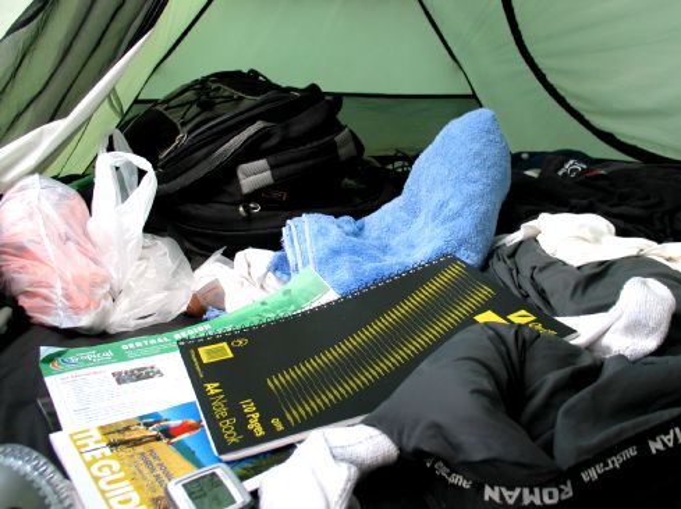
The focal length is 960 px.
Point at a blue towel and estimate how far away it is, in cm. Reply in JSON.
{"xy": [411, 217], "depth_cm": 102.0}
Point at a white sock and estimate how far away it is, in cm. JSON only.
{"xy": [627, 321], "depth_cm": 74.1}
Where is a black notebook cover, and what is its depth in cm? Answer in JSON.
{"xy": [337, 355], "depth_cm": 79.8}
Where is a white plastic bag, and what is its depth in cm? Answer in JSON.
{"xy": [131, 248], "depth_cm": 93.6}
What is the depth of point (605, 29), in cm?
115.6
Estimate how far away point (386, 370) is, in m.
0.78
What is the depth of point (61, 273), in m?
0.89
